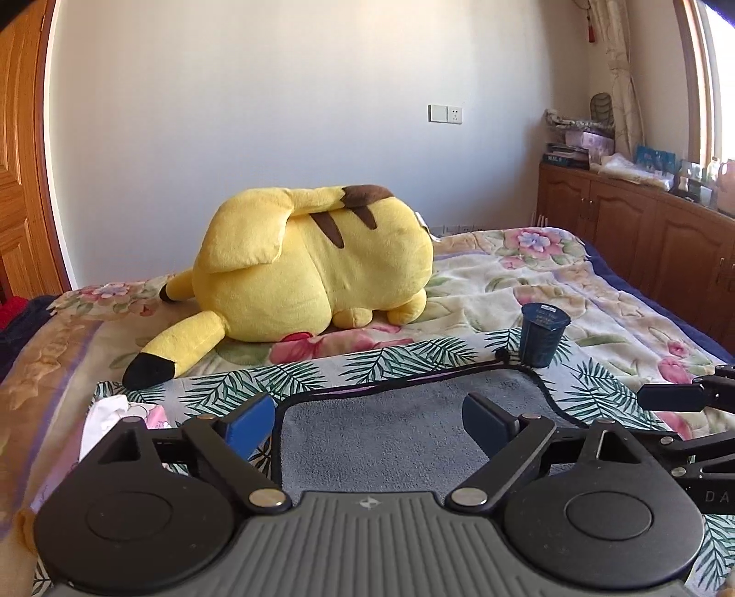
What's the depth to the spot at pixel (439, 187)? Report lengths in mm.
1516 mm.
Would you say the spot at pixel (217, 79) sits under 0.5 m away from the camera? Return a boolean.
False
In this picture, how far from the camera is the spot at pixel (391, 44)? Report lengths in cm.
114 cm.
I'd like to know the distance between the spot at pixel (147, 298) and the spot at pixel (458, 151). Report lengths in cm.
143 cm.
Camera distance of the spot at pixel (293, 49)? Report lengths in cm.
107 cm.
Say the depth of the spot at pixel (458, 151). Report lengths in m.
1.45 m.
